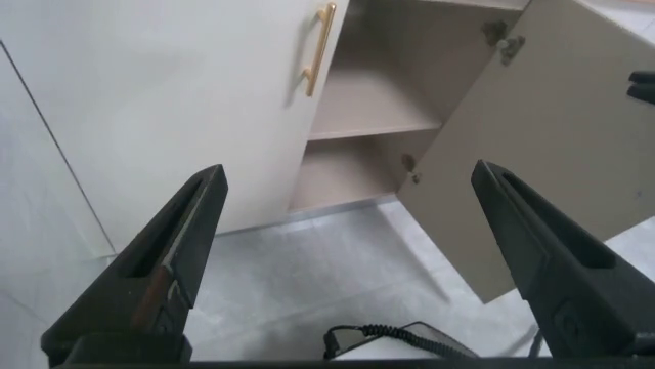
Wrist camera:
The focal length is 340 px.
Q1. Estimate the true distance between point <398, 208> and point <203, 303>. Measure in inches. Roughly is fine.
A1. 28 inches or so.

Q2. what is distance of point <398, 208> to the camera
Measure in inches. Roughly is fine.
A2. About 47 inches.

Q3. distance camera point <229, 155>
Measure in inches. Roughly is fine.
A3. 24 inches.

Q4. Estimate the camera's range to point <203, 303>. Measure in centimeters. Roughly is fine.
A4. About 83 centimeters from the camera.

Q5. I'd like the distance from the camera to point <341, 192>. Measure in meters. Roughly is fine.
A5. The depth is 0.97 meters.

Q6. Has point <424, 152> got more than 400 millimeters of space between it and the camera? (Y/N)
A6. Y.

